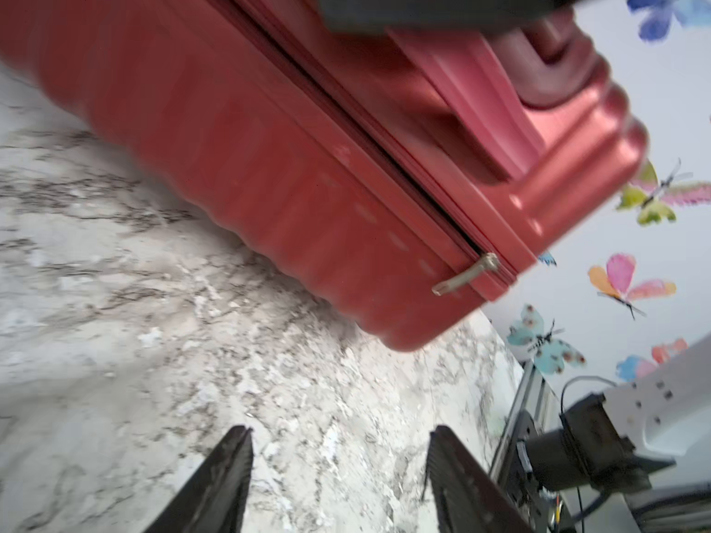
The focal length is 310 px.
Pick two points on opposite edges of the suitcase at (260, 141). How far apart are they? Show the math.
Actual size ≈ 33.0 cm
Opposite edges: (33, 80), (573, 225)
Apparent size = √((573 - 33)² + (225 - 80)²) = 559 px
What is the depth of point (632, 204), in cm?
57.3
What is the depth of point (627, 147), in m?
0.16
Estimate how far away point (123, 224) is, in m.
0.26
